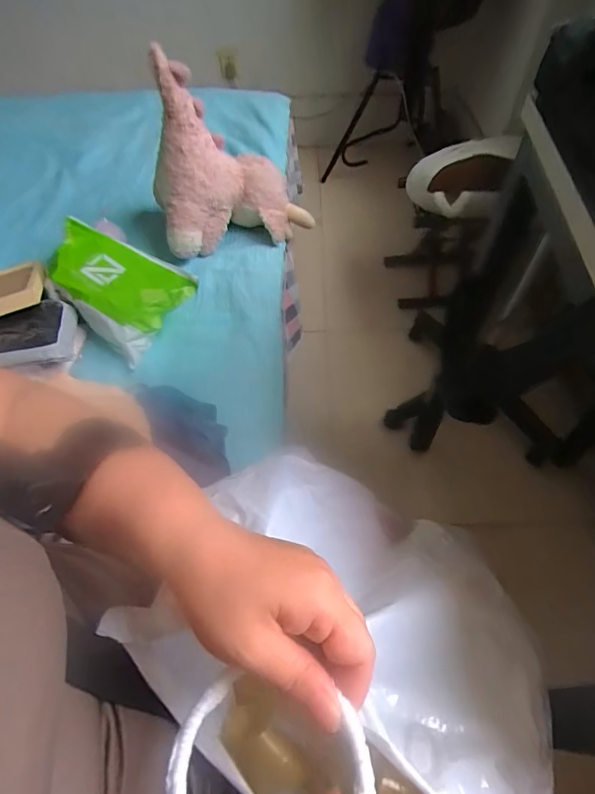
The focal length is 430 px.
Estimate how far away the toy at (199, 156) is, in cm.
73.1
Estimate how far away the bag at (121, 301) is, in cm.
68.2
